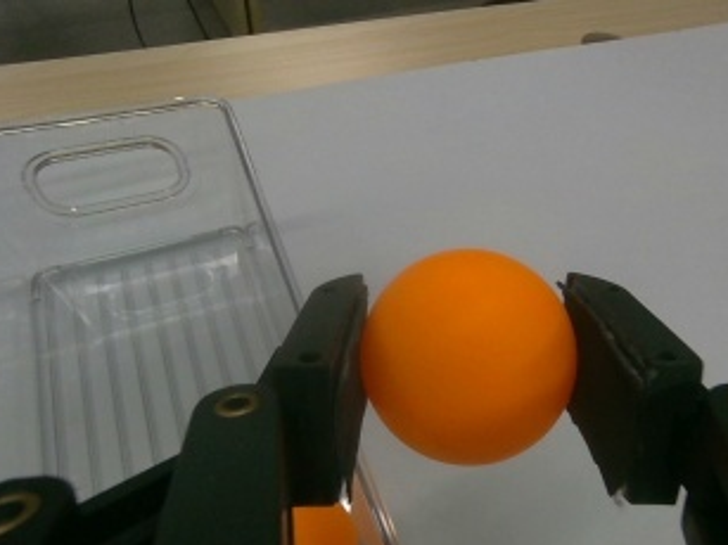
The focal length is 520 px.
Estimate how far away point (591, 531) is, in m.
0.194
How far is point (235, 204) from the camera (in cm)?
24.8
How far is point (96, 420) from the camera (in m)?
0.195
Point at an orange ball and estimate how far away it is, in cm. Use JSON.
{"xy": [468, 340], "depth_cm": 7.5}
